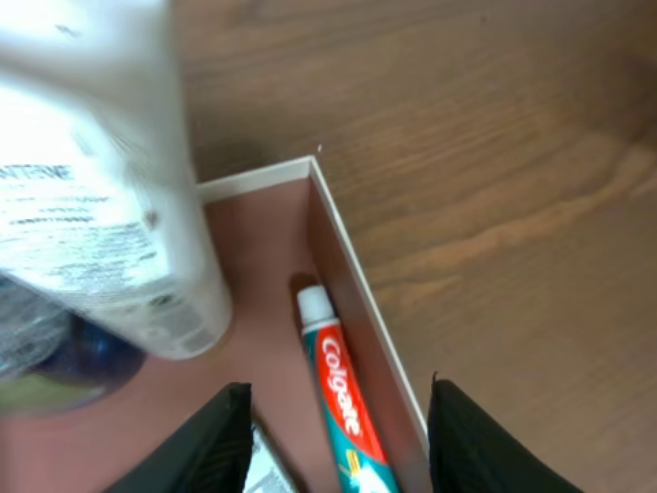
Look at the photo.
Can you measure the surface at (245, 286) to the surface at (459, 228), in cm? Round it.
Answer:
14 cm
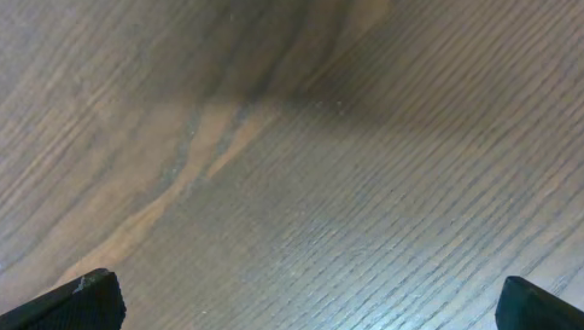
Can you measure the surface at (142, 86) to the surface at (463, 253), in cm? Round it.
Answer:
20 cm
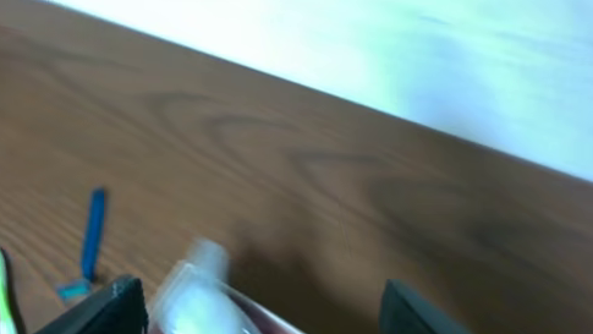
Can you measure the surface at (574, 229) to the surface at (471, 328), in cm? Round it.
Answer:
15 cm
